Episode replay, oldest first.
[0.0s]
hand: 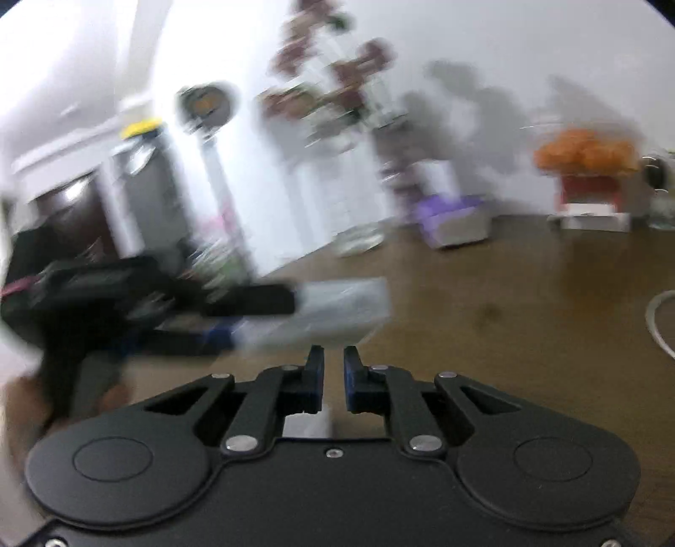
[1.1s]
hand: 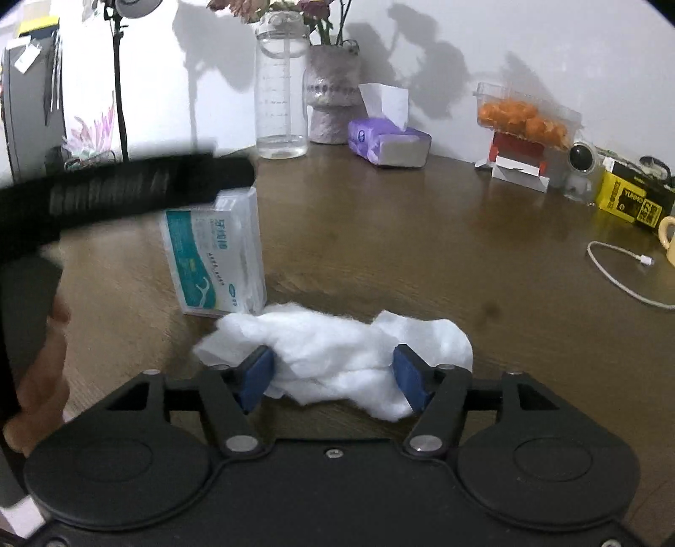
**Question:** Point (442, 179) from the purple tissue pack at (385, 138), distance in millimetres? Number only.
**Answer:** 115

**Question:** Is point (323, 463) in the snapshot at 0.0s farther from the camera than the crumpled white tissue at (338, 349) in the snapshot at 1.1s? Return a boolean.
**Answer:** False

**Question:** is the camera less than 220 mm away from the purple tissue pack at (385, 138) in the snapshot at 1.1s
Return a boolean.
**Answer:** False

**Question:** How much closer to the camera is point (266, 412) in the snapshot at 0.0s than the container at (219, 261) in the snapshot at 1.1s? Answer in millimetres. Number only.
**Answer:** 100

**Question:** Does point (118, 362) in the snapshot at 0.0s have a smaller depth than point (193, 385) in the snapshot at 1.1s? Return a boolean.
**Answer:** False

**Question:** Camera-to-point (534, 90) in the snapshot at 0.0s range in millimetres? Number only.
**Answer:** 428

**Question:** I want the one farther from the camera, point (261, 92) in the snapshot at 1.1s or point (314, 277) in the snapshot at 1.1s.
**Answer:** point (261, 92) in the snapshot at 1.1s

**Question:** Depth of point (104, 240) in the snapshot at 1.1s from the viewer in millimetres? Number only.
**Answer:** 284

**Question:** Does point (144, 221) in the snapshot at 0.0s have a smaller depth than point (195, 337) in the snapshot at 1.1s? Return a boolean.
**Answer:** False

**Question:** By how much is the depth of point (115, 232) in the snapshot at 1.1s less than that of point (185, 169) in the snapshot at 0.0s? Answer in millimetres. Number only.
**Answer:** 1940

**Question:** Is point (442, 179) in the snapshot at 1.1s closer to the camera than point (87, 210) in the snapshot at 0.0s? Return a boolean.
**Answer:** True

